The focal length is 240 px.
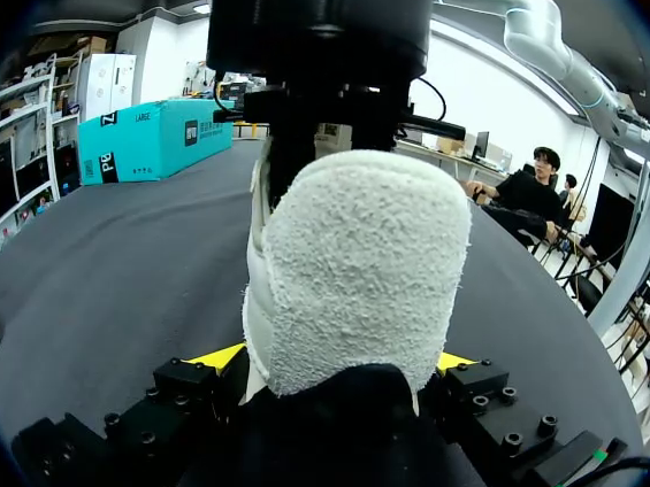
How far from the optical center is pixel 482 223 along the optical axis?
1.292 feet

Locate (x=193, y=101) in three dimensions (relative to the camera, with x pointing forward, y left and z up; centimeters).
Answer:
(41.0, 28.8, 31.5)

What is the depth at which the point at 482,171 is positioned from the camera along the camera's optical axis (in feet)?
8.531

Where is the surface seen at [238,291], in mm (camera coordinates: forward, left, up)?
(169, 64, -35)

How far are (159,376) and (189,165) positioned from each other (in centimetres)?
53.2

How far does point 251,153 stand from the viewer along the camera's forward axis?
0.628 metres

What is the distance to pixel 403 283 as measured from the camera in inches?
2.34

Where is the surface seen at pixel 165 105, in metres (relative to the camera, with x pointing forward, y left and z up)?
(0.314, 0.288, 0.254)

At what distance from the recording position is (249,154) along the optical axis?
611mm

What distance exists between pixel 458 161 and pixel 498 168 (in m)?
1.058

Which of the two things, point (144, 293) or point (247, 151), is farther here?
point (247, 151)

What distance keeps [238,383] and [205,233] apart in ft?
0.615

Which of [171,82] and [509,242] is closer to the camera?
[509,242]

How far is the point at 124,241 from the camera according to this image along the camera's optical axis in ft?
0.648

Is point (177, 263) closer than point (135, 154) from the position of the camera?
Yes

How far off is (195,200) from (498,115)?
4.080m

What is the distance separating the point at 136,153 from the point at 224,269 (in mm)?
376

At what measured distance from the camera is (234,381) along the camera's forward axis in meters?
0.077

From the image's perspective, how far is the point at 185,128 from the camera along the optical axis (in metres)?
0.412

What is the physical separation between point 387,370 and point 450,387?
2.9 centimetres

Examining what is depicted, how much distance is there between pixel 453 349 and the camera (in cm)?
14.1

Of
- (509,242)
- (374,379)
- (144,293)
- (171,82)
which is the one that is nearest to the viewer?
(374,379)

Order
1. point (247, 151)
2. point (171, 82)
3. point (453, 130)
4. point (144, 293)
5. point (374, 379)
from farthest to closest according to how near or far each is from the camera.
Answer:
point (171, 82) > point (247, 151) > point (144, 293) > point (453, 130) > point (374, 379)
